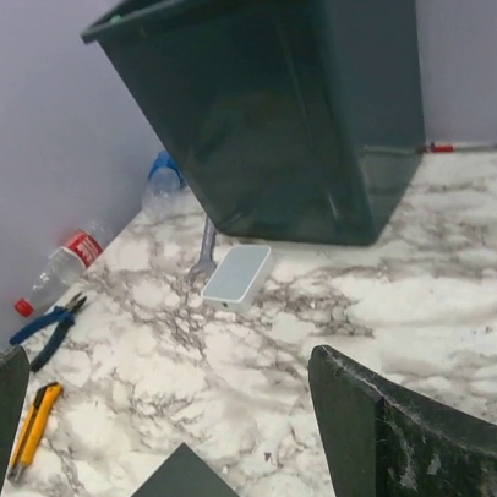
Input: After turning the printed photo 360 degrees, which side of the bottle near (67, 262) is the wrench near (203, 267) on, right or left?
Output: Right
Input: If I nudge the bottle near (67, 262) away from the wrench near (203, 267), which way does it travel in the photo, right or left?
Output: Left
